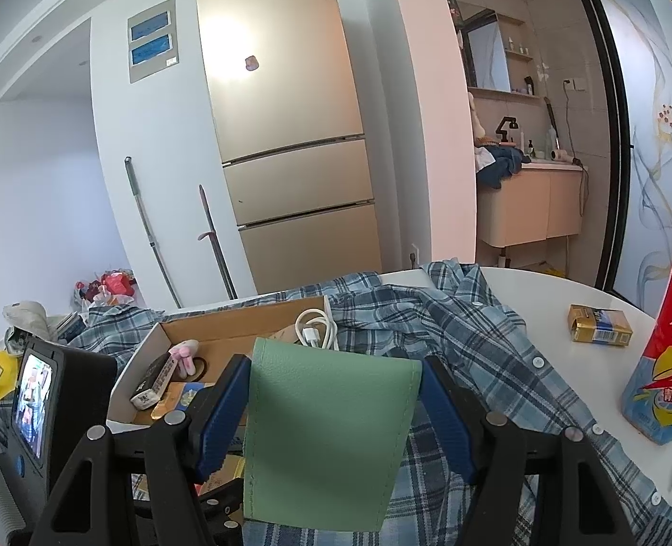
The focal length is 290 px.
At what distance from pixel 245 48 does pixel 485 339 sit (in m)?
1.118

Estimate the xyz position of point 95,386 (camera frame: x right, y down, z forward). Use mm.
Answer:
(-97, 45, 81)

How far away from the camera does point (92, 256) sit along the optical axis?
2.395 m

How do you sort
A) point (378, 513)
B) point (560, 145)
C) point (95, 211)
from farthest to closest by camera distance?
point (95, 211)
point (560, 145)
point (378, 513)

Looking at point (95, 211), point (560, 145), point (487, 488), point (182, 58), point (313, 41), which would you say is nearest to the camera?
point (487, 488)

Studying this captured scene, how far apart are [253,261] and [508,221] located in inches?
46.61

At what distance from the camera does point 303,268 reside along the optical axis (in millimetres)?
1148

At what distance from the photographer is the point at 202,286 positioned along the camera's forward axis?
1.679m

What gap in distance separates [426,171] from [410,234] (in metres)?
0.445

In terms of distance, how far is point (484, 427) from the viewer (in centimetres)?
6.7

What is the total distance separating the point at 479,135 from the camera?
42.56 inches

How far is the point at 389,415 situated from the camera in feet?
0.356

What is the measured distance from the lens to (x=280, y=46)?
0.797m

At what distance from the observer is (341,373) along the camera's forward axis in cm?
11.1

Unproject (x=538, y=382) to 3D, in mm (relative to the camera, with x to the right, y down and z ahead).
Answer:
(162, 86, 181)

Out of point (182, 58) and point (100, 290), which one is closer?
point (182, 58)

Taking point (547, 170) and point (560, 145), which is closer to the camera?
point (547, 170)

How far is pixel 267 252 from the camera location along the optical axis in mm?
1104

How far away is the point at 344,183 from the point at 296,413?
3.290 ft

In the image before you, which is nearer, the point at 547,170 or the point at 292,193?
the point at 292,193

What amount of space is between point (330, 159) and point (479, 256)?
1.208m

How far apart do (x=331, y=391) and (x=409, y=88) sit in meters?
1.283

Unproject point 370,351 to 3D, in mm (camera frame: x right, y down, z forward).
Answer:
(38, 86, 311)
